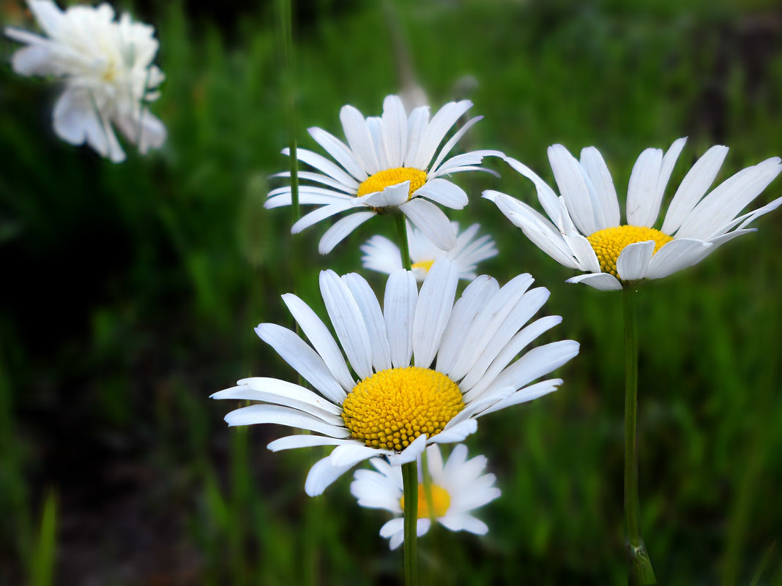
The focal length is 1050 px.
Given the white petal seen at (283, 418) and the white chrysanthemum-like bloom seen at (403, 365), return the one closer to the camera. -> The white petal
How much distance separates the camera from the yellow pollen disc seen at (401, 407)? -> ~15.8 cm
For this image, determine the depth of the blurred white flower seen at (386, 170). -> ~18.4 cm
